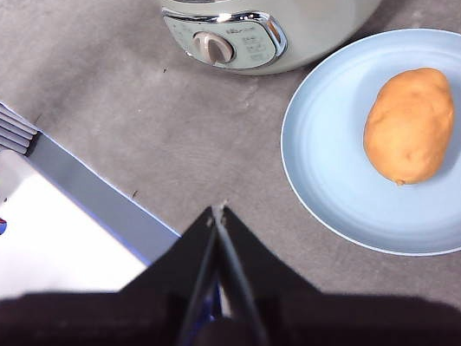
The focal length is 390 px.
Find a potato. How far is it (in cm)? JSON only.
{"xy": [410, 124], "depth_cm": 28.9}
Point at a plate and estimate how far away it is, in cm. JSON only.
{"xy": [323, 168], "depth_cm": 36.0}
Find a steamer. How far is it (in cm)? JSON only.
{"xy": [340, 13], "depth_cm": 34.4}
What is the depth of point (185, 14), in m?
0.346
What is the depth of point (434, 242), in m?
0.297
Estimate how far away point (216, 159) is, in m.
0.416
